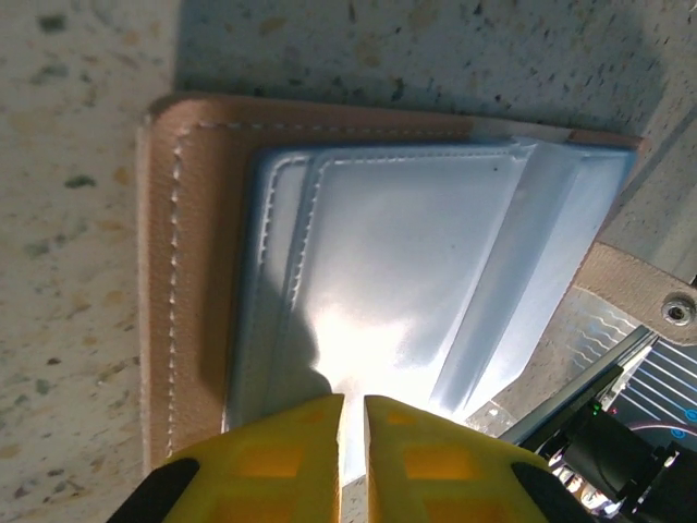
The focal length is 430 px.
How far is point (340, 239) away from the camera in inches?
2.62

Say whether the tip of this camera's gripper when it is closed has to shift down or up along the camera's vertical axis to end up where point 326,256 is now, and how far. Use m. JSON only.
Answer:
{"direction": "up", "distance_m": 0.035}

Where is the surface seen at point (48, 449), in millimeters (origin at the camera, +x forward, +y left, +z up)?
(63, 45, -28)

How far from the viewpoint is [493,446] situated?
0.066 metres

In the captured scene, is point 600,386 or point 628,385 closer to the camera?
point 600,386

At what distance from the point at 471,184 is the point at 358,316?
3.3 centimetres

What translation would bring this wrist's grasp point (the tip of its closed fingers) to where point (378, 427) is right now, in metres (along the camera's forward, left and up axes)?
(-0.020, -0.004, 0.005)

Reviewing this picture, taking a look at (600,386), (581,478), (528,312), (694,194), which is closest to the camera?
(528,312)

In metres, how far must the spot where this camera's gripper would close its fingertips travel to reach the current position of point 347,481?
0.037

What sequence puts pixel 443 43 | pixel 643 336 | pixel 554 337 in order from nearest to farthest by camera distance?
pixel 443 43 → pixel 554 337 → pixel 643 336

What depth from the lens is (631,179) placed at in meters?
0.170

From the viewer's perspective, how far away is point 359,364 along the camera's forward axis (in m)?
0.089

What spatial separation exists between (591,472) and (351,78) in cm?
43.6

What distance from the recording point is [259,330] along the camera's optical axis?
0.222ft

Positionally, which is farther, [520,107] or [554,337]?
[554,337]

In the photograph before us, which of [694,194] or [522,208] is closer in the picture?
[522,208]

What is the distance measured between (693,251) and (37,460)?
1.624 ft

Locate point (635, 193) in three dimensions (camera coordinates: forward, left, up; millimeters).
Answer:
(183, -125, 29)

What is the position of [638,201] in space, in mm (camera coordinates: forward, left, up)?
(193, -133, 27)

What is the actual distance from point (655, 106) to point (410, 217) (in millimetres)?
128

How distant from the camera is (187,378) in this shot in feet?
0.225

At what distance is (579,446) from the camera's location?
0.380 metres

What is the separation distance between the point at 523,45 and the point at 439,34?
2.6cm

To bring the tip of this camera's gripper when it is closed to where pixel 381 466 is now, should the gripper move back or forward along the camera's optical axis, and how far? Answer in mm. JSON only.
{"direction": "back", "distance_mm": 32}

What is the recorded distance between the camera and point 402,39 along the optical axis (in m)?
0.065

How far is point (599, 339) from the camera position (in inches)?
12.38

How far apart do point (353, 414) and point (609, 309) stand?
252 millimetres
